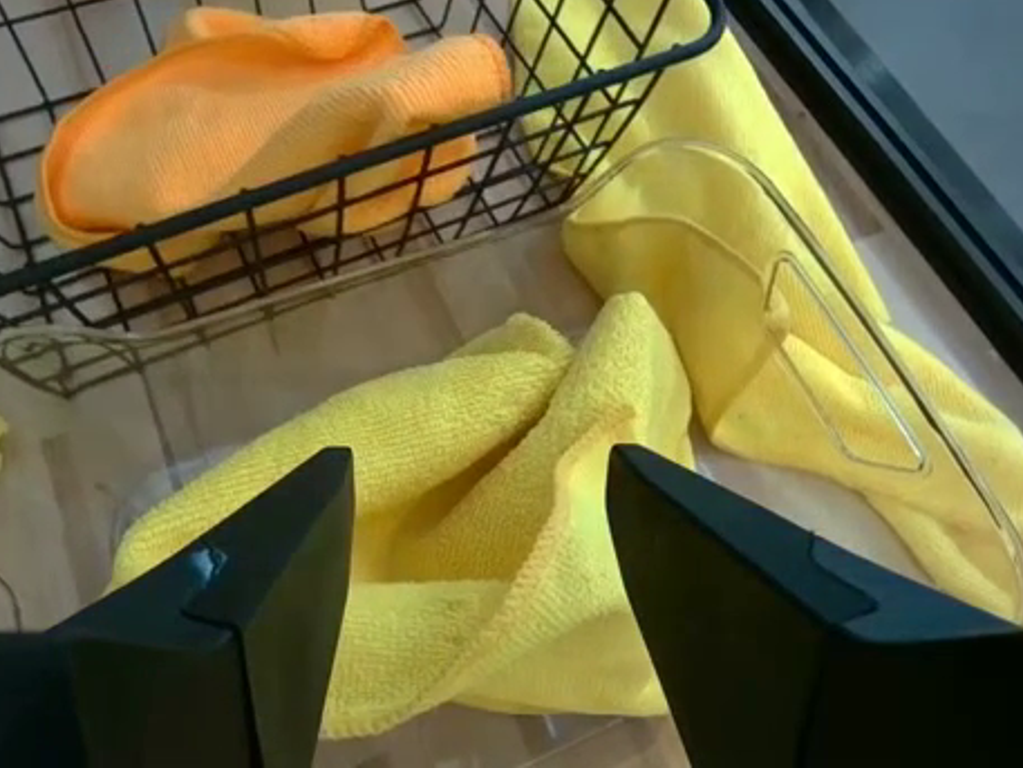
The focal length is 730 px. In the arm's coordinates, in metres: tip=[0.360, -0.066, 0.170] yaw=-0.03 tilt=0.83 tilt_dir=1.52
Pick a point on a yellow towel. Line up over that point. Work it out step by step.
Yellow towel: pixel (457, 500)
Spot straight below the gripper: (464, 591)
Error right in the picture ~ -0.001 m
Error up in the picture ~ 0.029 m
Picture right, in the arm's axes = (cos(yaw), sin(yaw)) = (cos(-0.03), sin(-0.03)) = (1.000, -0.030)
Picture up, in the arm's axes = (-sin(yaw), cos(yaw)) = (0.030, 1.000)
Move = error right * picture right + error up * picture up = -0.001 * (1.000, -0.030) + 0.029 * (0.030, 1.000) = (0.000, 0.029) m
Target = tip + move = (0.360, -0.066) + (0.000, 0.029) = (0.360, -0.037) m
Distance to move = sqrt(0.000**2 + 0.029**2) = 0.029 m
Lined up before the move (within 0.02 m)? 0.029 >= 0.02, so no
